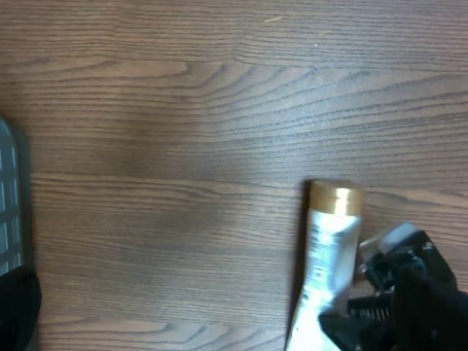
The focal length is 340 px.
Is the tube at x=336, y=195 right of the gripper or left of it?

right

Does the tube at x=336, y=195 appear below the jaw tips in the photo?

no

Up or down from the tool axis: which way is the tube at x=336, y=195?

down

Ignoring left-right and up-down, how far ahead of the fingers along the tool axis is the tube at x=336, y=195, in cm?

19.7 cm

